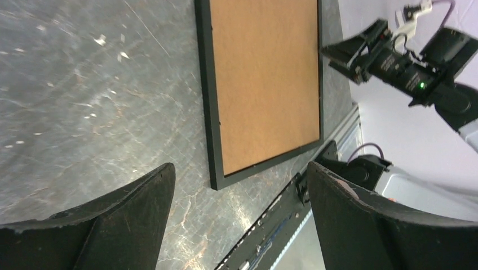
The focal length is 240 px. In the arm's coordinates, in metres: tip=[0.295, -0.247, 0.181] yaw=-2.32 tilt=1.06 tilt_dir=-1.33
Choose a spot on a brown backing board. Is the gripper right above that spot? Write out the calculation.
Brown backing board: pixel (264, 29)
Where the gripper would land: (130, 145)
Error right in the picture ≈ 0.230 m
Error up in the picture ≈ 0.185 m
Picture right, in the arm's axes = (cos(yaw), sin(yaw)) = (cos(-2.32), sin(-2.32)) = (-0.681, -0.732)
Picture up, in the arm's axes = (-sin(yaw), cos(yaw)) = (0.732, -0.681)
Move = error right × picture right + error up × picture up = 0.230 × (-0.681, -0.732) + 0.185 × (0.732, -0.681) = (-0.021, -0.294) m
Target = tip + move = (0.295, -0.247) + (-0.021, -0.294) = (0.274, -0.541) m
Length of the move = √((-0.021)² + (-0.294)²) = 0.295 m
Lined up (within 0.02 m)? 0.295 ≥ 0.02, so no
